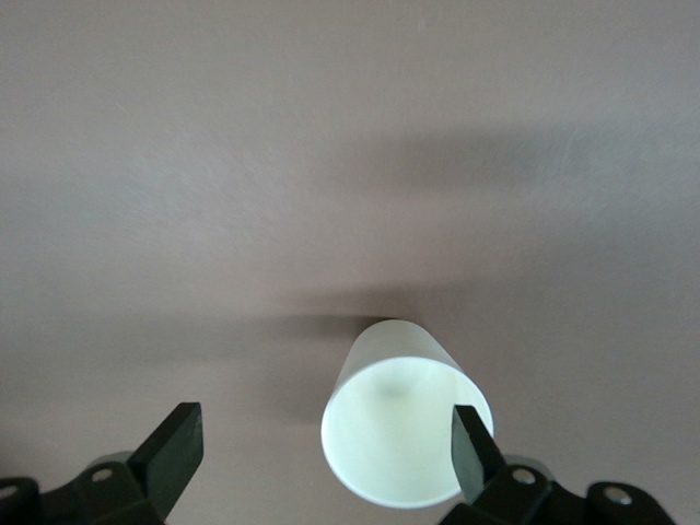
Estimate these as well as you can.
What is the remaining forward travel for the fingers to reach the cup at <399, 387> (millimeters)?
The cup at <399, 387>: 103 millimeters.
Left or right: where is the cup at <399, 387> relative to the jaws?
Confirmed: right.
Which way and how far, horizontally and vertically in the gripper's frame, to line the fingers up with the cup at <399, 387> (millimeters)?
Shift 40 millimeters right and 23 millimeters down.
